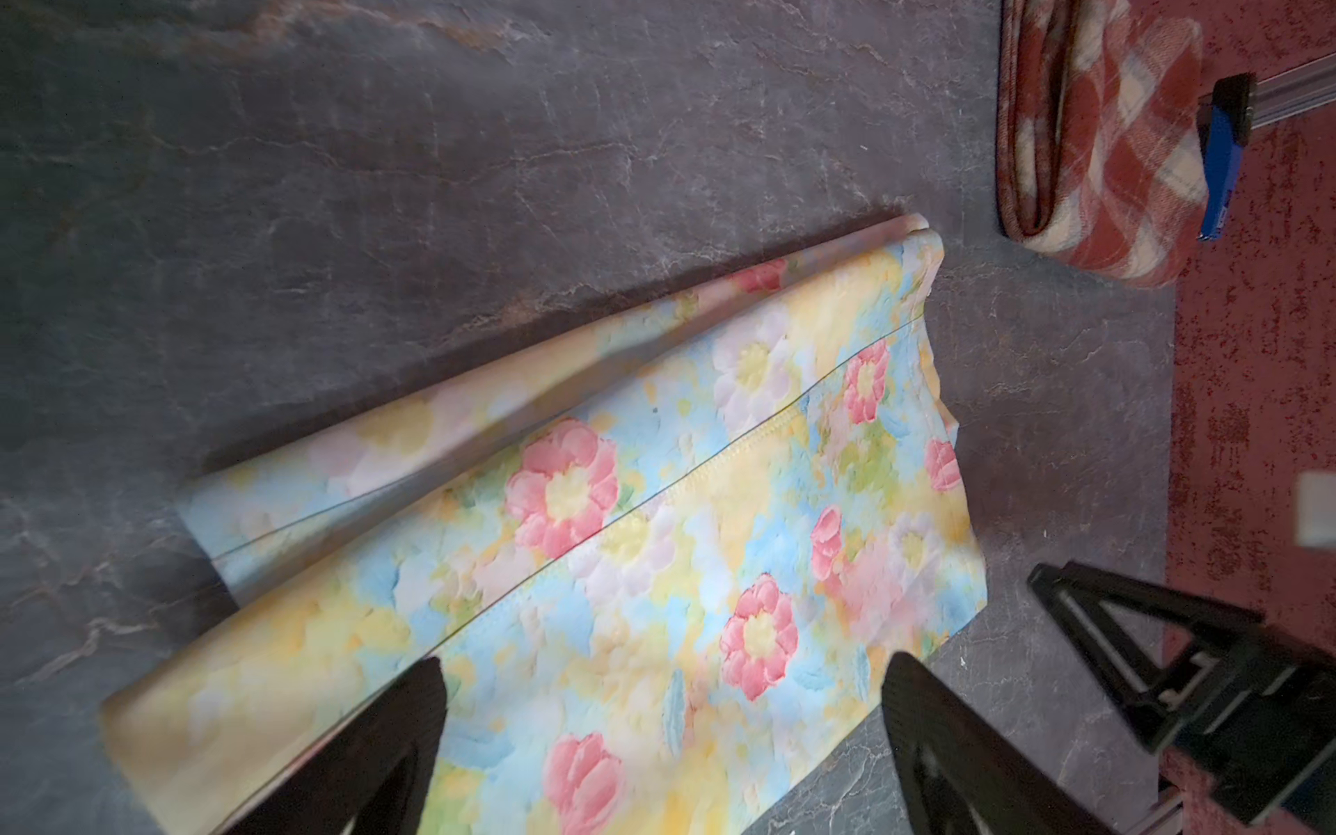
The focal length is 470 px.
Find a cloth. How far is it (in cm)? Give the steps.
Pixel: (665, 584)
Edges: (124, 774), (958, 471)
Size in pixels = √((958 - 124)² + (774 - 471)²) = 887 px
Real size ≈ 37.5 cm
Distance = focal length × real size / size in pixels = 470 × 37.5 / 887 = 19.9 cm
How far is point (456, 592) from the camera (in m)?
0.159
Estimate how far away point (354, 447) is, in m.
0.152
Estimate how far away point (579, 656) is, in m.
0.183
